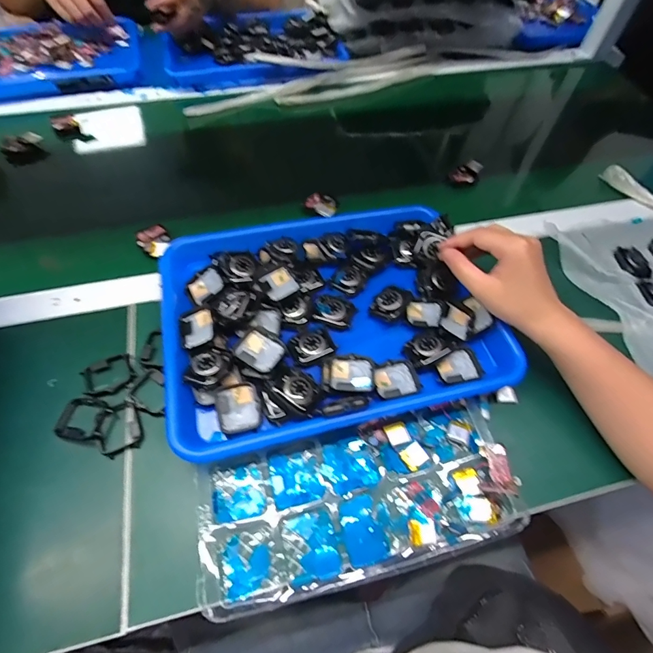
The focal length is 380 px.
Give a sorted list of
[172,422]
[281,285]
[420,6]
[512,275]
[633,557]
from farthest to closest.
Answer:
[420,6]
[633,557]
[281,285]
[512,275]
[172,422]

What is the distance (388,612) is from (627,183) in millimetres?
630

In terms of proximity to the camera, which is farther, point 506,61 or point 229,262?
point 506,61

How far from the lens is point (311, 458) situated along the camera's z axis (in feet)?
1.12

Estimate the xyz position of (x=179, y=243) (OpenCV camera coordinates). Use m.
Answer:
(-0.161, -0.091, 0.421)

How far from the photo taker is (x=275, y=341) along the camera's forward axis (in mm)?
361

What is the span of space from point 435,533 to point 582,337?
212 mm

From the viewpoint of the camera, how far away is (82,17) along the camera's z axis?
2.337 feet

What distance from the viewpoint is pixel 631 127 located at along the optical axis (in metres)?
0.80

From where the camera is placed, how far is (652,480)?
12.86 inches

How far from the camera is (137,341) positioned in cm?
39.7

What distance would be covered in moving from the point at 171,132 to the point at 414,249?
913 millimetres

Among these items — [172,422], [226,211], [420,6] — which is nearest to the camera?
[172,422]

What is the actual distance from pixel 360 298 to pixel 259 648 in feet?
1.33

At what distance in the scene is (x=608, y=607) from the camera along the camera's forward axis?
0.62 m

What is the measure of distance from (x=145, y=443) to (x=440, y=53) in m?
0.83

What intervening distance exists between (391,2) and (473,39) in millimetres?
174

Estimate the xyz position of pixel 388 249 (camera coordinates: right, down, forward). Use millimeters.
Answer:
(72, -89, 446)

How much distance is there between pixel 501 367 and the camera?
37.5 centimetres

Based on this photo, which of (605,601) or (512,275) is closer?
(512,275)

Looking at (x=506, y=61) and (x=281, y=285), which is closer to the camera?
(x=281, y=285)

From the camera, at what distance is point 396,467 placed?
0.34 meters

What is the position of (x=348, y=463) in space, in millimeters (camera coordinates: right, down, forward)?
(19, 122, 340)
